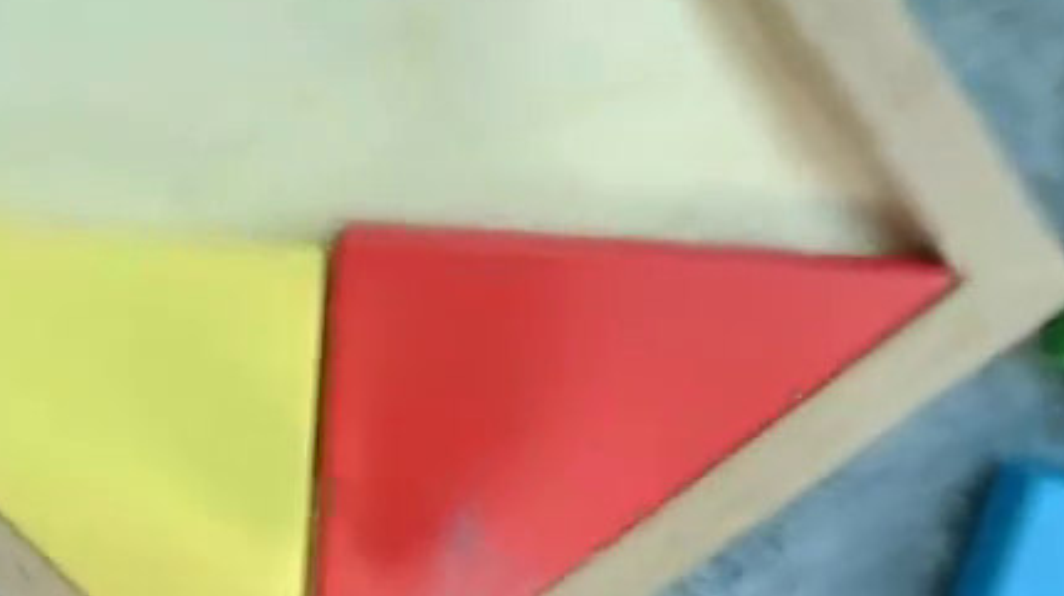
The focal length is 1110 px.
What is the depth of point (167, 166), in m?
0.12
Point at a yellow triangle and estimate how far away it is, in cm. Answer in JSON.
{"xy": [115, 382], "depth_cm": 12.6}
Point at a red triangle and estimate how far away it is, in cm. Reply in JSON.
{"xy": [528, 389], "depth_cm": 12.6}
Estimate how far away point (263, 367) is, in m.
0.13
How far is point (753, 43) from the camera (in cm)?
11.6
